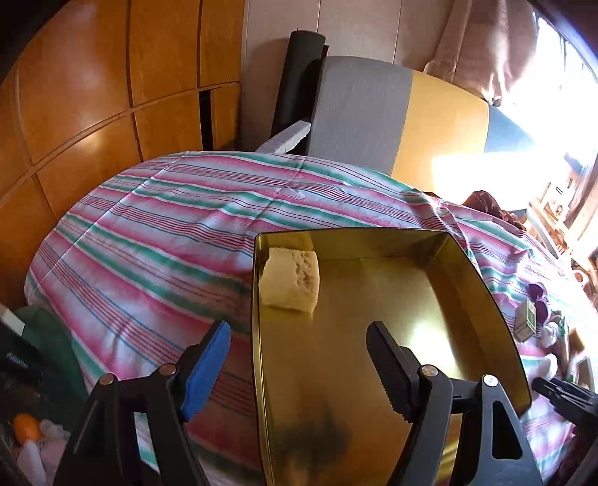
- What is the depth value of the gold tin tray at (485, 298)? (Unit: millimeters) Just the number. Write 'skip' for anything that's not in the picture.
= 212
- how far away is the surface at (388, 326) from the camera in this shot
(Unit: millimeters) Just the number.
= 236
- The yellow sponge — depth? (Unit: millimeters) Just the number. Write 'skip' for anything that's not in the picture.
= 231
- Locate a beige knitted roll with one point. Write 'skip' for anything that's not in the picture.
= skip
